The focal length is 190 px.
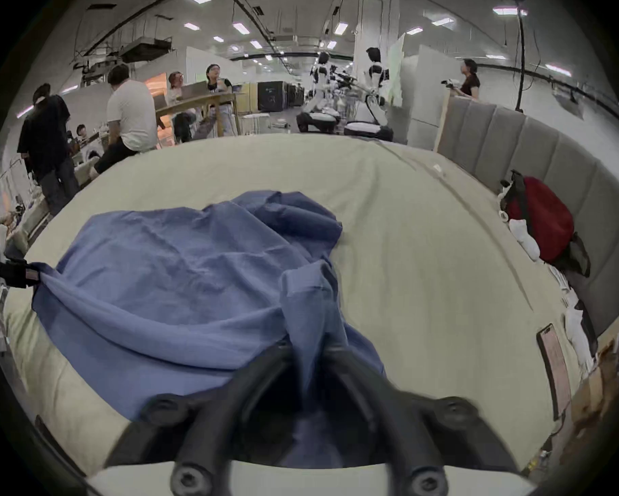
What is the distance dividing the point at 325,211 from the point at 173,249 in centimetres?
22.1

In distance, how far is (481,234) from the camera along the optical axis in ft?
0.96

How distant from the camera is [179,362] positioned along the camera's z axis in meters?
0.12

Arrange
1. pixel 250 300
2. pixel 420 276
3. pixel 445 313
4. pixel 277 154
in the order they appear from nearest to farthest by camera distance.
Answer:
pixel 250 300
pixel 445 313
pixel 420 276
pixel 277 154

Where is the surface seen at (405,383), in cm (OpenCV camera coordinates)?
(8.5, 12.1, 13.1)

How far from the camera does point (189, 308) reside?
15.1 centimetres

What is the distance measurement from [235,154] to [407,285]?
607 mm

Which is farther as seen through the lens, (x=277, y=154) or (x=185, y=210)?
(x=277, y=154)

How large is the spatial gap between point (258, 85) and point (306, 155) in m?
7.58

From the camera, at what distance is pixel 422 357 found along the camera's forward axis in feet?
0.48

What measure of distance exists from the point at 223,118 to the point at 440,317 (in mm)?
2835

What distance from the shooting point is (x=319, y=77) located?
2394 millimetres

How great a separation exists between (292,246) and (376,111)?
291.9 centimetres

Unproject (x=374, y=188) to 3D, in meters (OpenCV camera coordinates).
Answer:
(0.139, -0.129, 0.390)

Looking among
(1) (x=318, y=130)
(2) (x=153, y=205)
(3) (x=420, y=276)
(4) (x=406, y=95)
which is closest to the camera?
(3) (x=420, y=276)

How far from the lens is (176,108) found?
116.3 cm

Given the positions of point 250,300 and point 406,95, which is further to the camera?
point 406,95

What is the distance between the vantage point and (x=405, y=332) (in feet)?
0.55

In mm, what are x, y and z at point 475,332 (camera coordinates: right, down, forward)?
(195, 100, 157)

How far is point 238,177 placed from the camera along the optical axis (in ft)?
1.34

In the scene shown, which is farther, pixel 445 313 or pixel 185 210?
pixel 185 210

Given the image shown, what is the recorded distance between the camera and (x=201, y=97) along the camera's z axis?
1.14 meters
